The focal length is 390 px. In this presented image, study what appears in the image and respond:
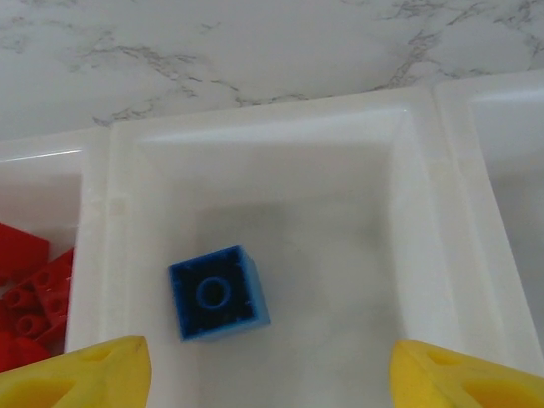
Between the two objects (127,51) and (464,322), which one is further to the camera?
(127,51)

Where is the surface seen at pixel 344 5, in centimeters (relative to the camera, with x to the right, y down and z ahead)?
(4.8, -13.1, 26.0)

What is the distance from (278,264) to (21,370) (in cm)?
14.0

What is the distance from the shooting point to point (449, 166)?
0.432 feet

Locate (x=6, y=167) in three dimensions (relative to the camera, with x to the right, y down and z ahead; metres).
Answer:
(-0.106, -0.015, 0.154)

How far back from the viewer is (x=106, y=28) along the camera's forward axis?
0.274 metres

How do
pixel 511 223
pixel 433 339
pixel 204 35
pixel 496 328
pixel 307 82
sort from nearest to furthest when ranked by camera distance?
pixel 496 328, pixel 433 339, pixel 511 223, pixel 307 82, pixel 204 35

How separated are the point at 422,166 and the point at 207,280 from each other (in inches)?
3.72

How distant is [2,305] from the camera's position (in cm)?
18.6

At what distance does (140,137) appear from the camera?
147 millimetres

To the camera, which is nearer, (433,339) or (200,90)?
(433,339)

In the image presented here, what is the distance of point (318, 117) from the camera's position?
145mm

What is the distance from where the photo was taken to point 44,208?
0.178 m

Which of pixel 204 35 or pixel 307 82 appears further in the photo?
pixel 204 35

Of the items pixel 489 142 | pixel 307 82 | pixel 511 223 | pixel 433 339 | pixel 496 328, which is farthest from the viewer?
pixel 307 82

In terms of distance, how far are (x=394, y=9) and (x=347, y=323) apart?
0.657 feet

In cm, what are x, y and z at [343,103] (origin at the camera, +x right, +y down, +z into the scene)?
(2.6, -3.7, 14.4)

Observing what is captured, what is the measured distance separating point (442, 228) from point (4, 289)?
21.9cm

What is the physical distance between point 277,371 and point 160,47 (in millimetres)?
216

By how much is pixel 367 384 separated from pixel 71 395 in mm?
148

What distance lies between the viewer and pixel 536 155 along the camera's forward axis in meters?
0.183

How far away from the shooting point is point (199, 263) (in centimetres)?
16.5

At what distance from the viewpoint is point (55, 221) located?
19.6 cm
